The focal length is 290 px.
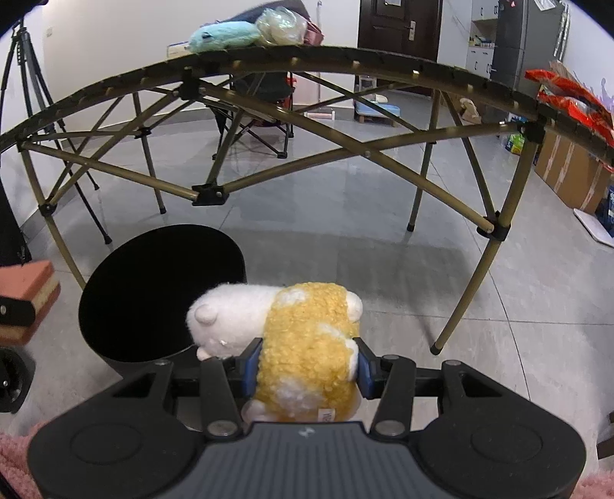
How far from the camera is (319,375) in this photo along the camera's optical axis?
0.358 ft

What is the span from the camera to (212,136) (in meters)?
1.470

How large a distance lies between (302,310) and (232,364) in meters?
0.051

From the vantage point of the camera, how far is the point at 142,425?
0.051 m

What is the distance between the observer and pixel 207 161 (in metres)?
1.190

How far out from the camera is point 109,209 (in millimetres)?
929

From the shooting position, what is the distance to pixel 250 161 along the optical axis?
1.178 meters

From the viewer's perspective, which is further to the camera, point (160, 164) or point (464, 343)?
point (160, 164)

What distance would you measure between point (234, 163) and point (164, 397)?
125.8 cm

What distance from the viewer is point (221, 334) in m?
0.158

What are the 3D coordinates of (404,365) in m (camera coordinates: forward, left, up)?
(0.090, -0.033, -0.030)

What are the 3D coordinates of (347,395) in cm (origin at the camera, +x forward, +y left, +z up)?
(11.3, -1.7, -5.0)

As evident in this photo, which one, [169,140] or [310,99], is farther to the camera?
[310,99]

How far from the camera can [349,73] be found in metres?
0.229

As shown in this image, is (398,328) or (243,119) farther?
(243,119)

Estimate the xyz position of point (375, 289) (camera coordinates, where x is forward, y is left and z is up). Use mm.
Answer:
(667, -159, -27)

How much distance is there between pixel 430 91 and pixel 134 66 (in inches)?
146.67

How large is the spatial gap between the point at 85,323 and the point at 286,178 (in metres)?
0.927

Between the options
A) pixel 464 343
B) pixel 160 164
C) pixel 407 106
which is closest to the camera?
pixel 464 343

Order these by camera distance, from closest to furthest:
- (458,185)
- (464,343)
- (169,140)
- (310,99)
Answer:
(464,343) < (458,185) < (169,140) < (310,99)

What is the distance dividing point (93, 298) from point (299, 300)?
30.6 cm

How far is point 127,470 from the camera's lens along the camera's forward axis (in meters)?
0.036

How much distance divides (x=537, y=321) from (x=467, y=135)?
2.060 feet
